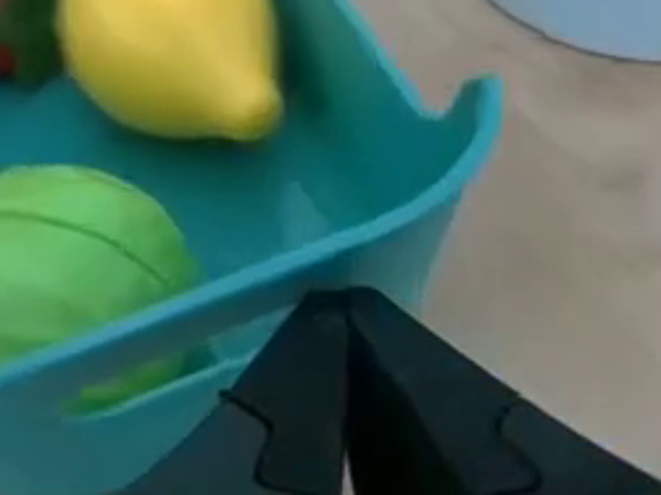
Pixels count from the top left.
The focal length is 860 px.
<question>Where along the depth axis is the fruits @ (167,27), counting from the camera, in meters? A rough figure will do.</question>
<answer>0.16m</answer>
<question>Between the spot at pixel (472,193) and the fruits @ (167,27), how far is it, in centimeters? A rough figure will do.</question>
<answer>7cm</answer>
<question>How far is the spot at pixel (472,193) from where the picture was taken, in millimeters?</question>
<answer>186mm</answer>
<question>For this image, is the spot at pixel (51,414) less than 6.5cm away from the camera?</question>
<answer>no</answer>
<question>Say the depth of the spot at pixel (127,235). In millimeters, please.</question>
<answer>130mm</answer>
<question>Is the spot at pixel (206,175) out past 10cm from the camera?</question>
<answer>yes</answer>
